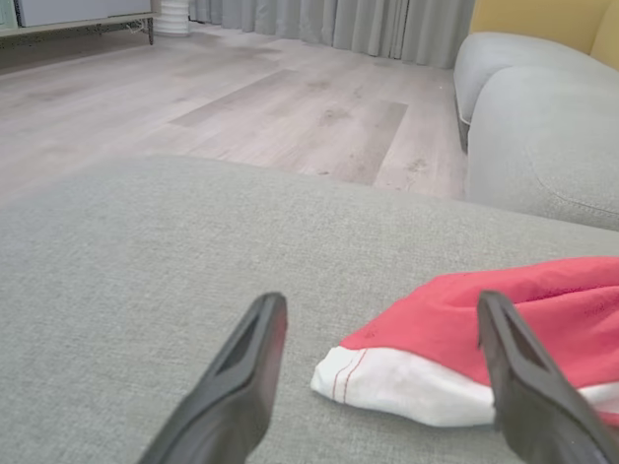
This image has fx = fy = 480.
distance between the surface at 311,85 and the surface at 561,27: 1.34 metres
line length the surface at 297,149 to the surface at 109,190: 1.24 metres
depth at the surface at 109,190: 0.39 metres
